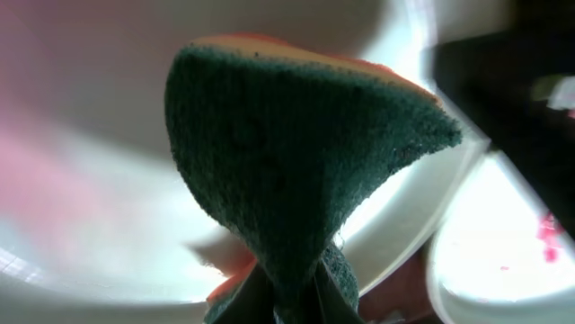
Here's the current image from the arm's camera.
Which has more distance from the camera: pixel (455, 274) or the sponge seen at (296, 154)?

pixel (455, 274)

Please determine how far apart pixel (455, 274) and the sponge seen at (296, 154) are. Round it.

approx. 18 centimeters

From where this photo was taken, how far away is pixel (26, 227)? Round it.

approx. 10 centimeters

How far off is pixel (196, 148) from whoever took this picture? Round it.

approx. 7 centimeters

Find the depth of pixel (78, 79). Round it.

approx. 8 centimeters

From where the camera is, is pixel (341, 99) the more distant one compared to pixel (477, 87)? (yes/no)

no

